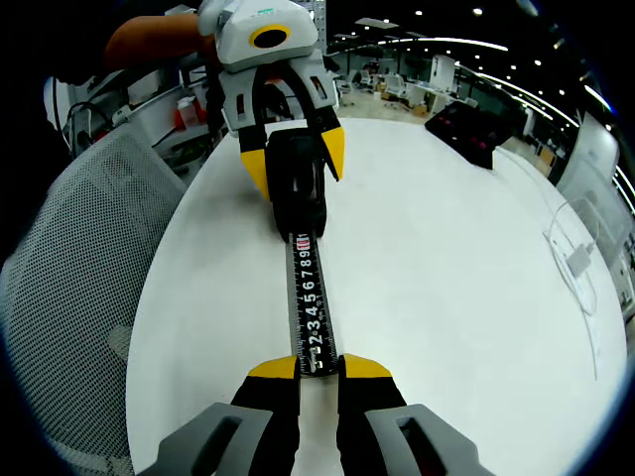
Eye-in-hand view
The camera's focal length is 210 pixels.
Prompt: If you stretched a string from the blade at pixel x=310, y=302 straight to the case at pixel x=296, y=189, how long would it be? Answer in centimetres. Answer in JSON.
Response: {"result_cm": 8.7}

Prompt: If you stretched a string from pixel x=411, y=83 straight to pixel x=301, y=93, how long would it be? Answer in centimetres. Answer in JSON.
Response: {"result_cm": 420.6}

Prompt: If you stretched a string from pixel x=404, y=260 straight to pixel x=167, y=297, how long would it be? Answer in centimetres. Answer in JSON.
Response: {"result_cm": 21.8}

Prompt: If you stretched a string from pixel x=354, y=372 straight to pixel x=327, y=333, how long would it be? Answer in centimetres. Answer in JSON.
Response: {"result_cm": 4.3}

Prompt: Check if pixel x=411, y=83 is closer to camera than the case at pixel x=296, y=189. Answer in JSON.
Response: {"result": false}

